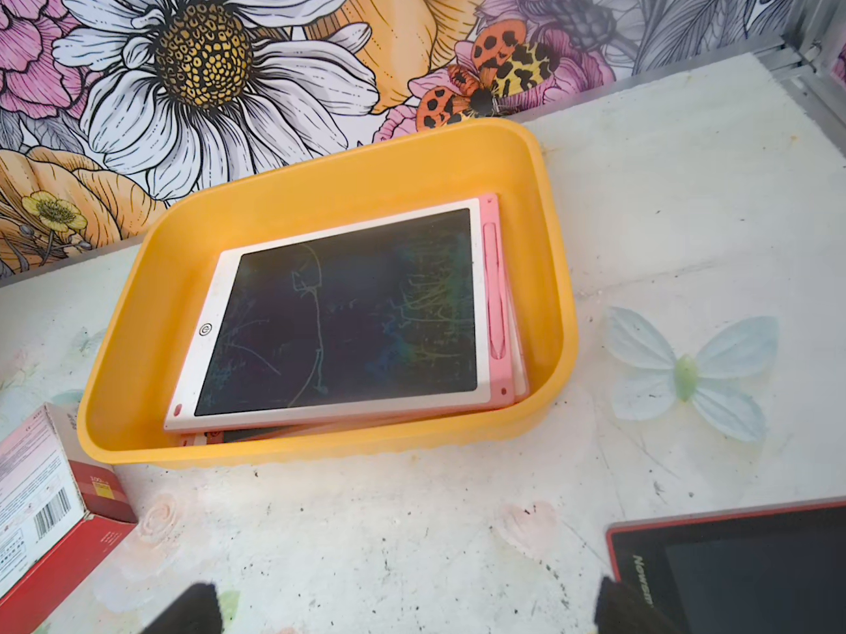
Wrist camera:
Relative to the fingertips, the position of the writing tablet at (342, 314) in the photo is higher.
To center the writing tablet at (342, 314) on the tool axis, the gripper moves 2 in to the left and 2 in down.
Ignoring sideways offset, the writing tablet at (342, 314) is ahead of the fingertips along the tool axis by 11 in.
